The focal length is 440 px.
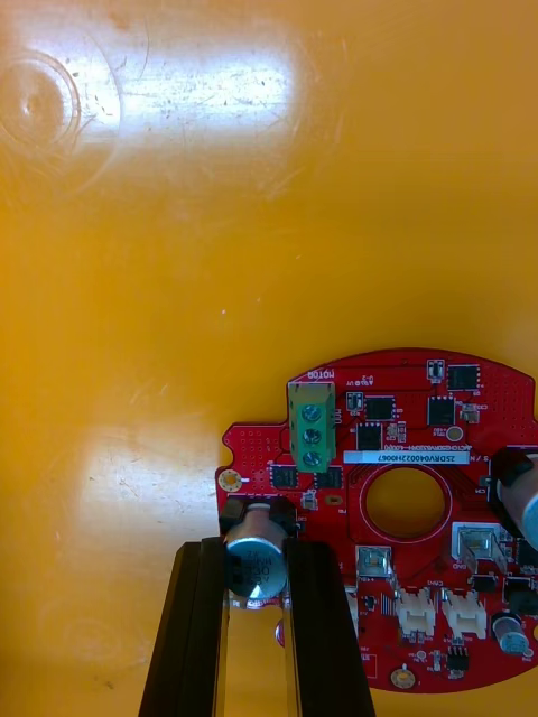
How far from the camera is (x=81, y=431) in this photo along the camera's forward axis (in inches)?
4.55

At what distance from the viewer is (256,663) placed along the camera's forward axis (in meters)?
0.13

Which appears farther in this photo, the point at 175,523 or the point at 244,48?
the point at 175,523

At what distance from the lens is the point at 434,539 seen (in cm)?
10.8

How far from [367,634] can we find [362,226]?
104 millimetres

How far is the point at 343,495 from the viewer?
0.358 feet

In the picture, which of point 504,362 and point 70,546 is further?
point 70,546

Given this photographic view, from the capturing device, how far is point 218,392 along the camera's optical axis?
10.8 centimetres

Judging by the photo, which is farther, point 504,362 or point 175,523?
point 175,523

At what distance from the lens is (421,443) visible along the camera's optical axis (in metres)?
0.10

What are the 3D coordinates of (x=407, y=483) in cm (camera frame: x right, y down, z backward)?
(3.6, 3.3, -10.7)

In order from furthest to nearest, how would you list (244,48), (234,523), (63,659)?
(63,659) → (234,523) → (244,48)

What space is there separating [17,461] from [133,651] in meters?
0.07

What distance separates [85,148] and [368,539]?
113 millimetres

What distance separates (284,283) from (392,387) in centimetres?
3.5

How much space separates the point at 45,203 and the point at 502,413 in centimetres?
11.5

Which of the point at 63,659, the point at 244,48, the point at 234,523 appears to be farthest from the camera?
the point at 63,659

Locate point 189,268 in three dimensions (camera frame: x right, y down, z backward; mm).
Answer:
(-15, -18, -100)

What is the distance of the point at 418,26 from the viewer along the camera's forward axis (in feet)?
0.27

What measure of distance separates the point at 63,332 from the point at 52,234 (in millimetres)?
23

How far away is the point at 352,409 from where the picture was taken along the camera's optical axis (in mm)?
104

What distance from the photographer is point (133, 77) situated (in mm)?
89

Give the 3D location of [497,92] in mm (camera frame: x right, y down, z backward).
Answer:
(46, -49, -84)
